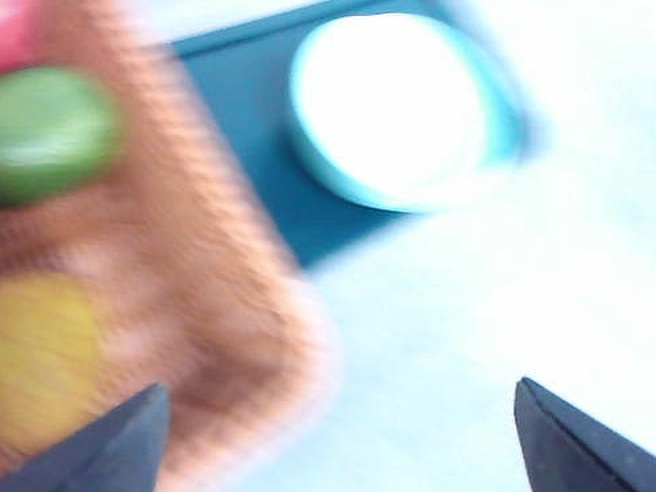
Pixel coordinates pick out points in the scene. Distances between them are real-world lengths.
Euclidean distance the spot at 387,482 to the spot at 66,199: 223 mm
estimated 3D distance, the spot at 184,378 to the spot at 615,490: 244 mm
the spot at 102,67 compared to the spot at 615,490, nearer: the spot at 615,490
camera-to-spot at 387,482 distance: 324 mm
